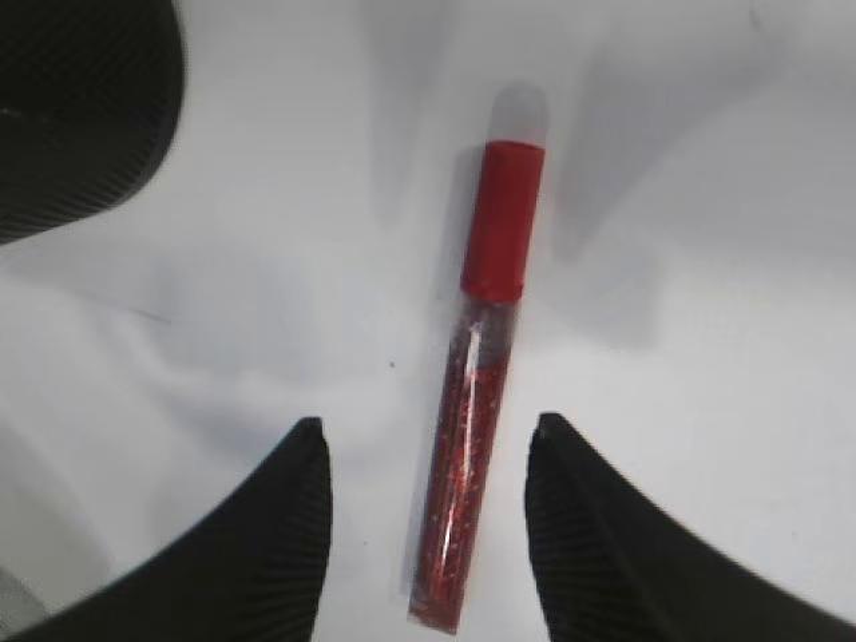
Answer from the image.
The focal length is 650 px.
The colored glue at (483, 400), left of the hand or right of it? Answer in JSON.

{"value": "right"}

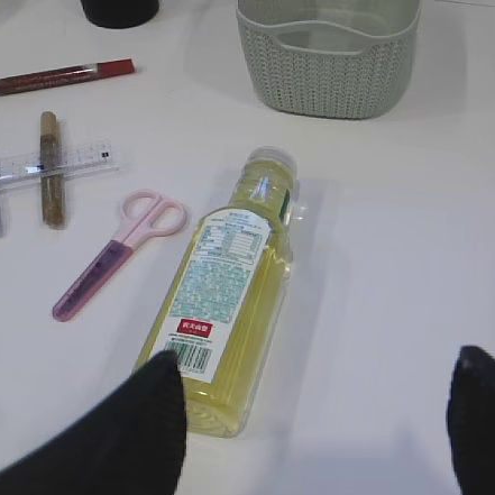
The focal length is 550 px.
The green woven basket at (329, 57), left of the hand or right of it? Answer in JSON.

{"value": "right"}

